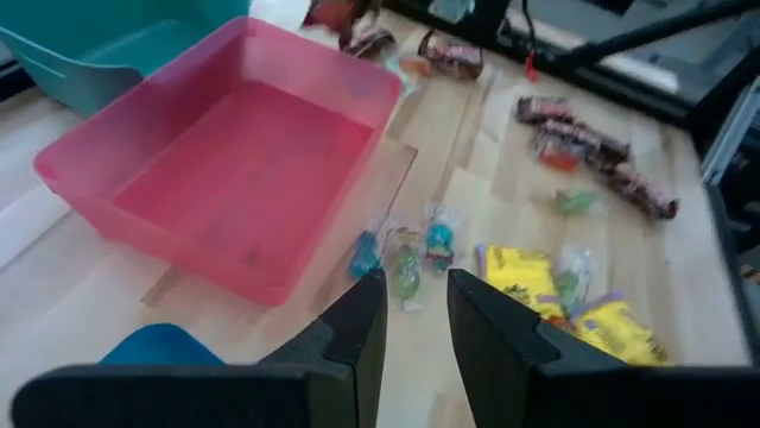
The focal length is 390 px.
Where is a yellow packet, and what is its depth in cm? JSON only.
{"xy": [515, 269], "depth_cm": 33.9}
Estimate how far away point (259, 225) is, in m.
0.328
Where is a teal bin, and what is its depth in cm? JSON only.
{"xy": [88, 45], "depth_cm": 39.2}
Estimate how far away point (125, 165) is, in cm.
31.7
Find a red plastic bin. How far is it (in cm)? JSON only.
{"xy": [207, 171], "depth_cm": 34.9}
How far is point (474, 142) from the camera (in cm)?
45.6
